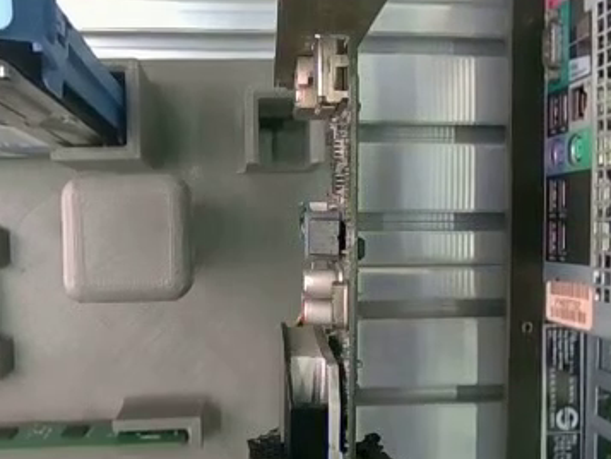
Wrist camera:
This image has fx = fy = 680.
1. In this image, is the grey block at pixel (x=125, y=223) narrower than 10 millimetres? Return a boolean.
false
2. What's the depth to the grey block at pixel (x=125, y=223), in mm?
153
